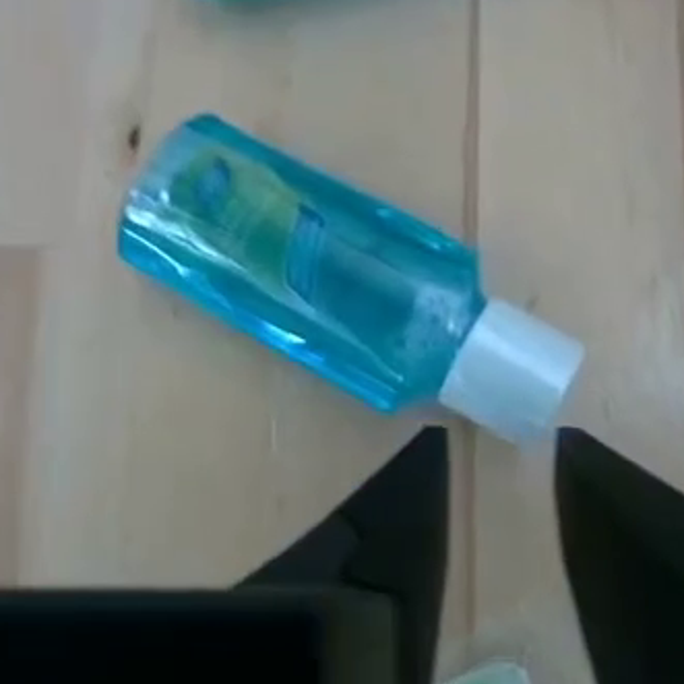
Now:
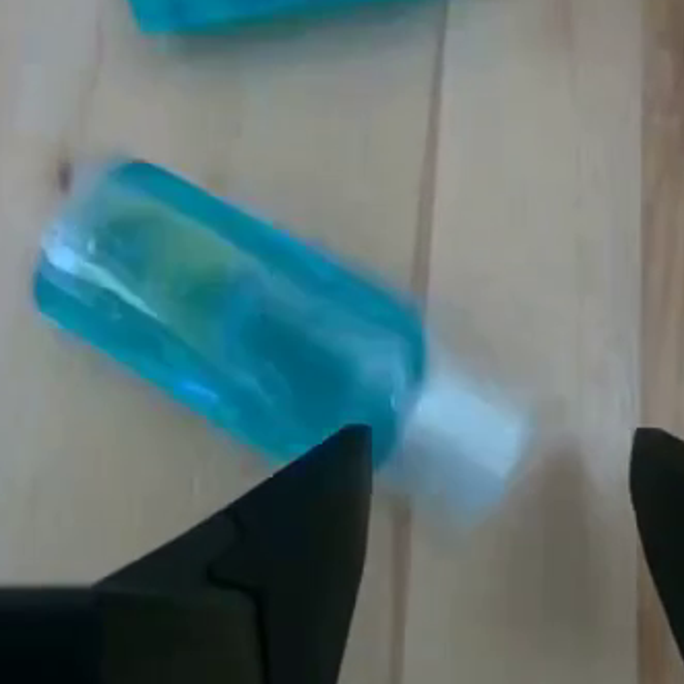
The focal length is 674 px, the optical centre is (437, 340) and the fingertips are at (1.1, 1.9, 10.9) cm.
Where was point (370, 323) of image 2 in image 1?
[428, 254]
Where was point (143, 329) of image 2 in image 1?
[220, 270]
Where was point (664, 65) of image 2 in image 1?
out of view
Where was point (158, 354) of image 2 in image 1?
[234, 292]
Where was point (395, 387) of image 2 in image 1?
[452, 311]
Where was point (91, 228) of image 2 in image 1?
[166, 179]
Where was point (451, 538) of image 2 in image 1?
[513, 451]
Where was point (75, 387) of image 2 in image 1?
[160, 331]
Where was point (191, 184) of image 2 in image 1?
[252, 138]
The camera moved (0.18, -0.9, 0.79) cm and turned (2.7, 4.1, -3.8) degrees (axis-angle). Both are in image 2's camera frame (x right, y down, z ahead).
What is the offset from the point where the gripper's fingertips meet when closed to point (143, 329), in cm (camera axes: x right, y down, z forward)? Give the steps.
Match in image 1: (220, 270)
Lens distortion: small
Without the rotation = (220, 270) rotated by (-2.7, -4.1, 3.8) degrees = (171, 284)
Parallax in y = 284 - 329 = -45 px
Pixels from centre = 284 - 340 = -56 px
Depth = (focal length * move down - pixels from centre * move ahead) / parallax = (674 * (-0.9) - (-56) * 0.79) / (-45) = (-606.6 - (-44.24)) / (-45) = -562.36 / (-45) = 12.5 cm
Right of the camera = (x - centre x) * depth / focal length = (143 - 437) * 12.5 / 674 = -5.5 cm
Down from the camera = (y - centre y) * depth / focal length = (329 - 340) * 12.5 / 674 = -0.2 cm
From the fingertips = (right, down, depth) - fingertips = (-5.5, -0.2, 12.5) - (1.1, 1.9, 10.9) = (-6.6, -2.1, 1.6) cm
Between the fingers? no
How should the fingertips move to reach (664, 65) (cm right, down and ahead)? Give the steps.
Match in image 1: out of view, so can't triangulate
Depth ~ 14.7 cm
Right of the camera = (x - centre x) * depth / focal length = (664 - 437) * 14.7 / 674 = 5.0 cm
Down from the camera = (y - centre y) * depth / focal length = (65 - 340) * 14.7 / 674 = -6.0 cm
From the fingertips = (right, down, depth) - fingertips = (5.0, -6.0, 14.7) - (1.1, 1.9, 10.9) = (3.9, -7.9, 3.8) cm
Between the fingers? no
